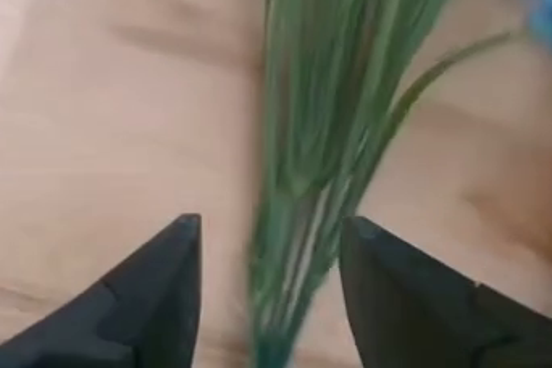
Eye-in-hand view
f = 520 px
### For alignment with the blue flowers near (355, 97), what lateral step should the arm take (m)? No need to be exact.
0.03m to the right

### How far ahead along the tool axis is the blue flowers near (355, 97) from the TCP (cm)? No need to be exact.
6cm

